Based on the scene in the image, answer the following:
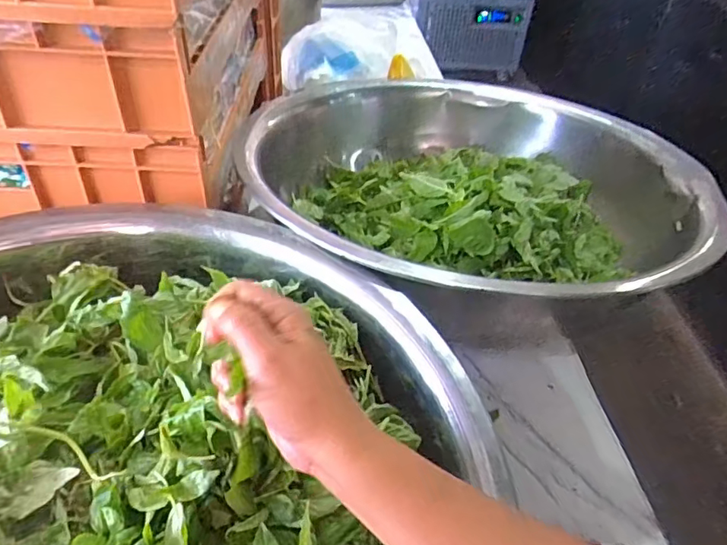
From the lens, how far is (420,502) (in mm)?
276

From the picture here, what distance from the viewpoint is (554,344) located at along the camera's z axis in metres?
0.672

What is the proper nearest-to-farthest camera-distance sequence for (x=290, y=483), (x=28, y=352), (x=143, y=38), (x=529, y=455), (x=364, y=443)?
(x=364, y=443)
(x=290, y=483)
(x=28, y=352)
(x=143, y=38)
(x=529, y=455)

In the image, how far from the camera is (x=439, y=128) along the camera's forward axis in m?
0.939

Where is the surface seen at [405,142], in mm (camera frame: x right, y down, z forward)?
(71, -219, 902)

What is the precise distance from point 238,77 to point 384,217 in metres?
0.309

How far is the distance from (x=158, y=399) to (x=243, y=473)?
0.096m

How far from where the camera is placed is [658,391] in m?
0.604

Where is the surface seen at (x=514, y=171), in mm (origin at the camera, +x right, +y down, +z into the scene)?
(250, -167, 886)

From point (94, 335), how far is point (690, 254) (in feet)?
2.056

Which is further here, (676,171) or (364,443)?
(676,171)

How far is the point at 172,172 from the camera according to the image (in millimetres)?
565

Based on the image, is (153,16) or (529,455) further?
(529,455)

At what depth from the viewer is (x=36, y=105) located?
0.519 m

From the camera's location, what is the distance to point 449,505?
277mm

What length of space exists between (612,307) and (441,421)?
0.311 metres

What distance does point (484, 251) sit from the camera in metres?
0.616

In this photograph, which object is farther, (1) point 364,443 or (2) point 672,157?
(2) point 672,157

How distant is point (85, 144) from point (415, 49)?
3.951 ft

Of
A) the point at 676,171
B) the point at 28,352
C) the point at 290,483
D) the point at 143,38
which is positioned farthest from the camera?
the point at 676,171

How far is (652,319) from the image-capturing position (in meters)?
0.572

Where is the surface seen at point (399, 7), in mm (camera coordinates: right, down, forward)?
(127, -931, 1897)

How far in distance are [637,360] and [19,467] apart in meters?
0.605
